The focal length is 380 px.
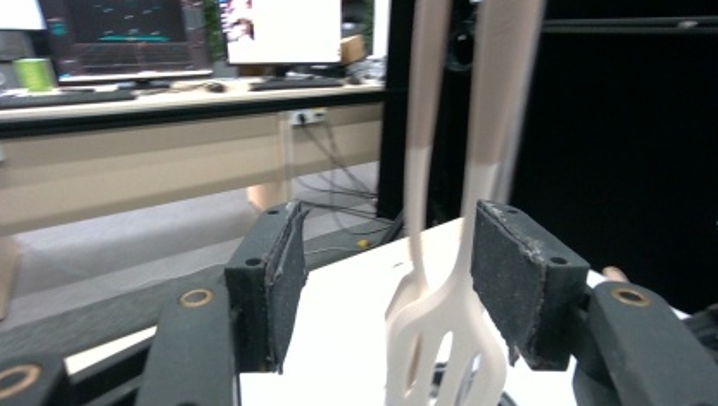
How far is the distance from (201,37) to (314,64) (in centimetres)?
56.5

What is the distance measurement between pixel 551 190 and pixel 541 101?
0.30 metres

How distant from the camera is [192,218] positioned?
212.9 centimetres

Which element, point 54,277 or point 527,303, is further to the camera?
point 54,277

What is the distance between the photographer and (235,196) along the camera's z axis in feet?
7.99

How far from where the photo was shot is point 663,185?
3.330ft

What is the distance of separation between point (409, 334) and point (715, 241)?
1.13 meters

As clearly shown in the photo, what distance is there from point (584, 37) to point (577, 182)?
0.43m

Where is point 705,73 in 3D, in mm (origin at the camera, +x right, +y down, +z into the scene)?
(837, -313, 902)

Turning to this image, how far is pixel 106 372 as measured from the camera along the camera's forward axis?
0.06 metres

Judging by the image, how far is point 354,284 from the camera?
55.2 centimetres

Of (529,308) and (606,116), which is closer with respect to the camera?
(529,308)

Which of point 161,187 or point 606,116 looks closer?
point 606,116

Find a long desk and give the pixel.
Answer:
[166, 102]

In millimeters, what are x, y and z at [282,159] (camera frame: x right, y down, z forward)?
(-364, -204, 1777)

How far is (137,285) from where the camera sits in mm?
1579

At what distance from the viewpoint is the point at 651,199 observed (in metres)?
1.04

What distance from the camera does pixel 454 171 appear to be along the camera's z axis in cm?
161.0
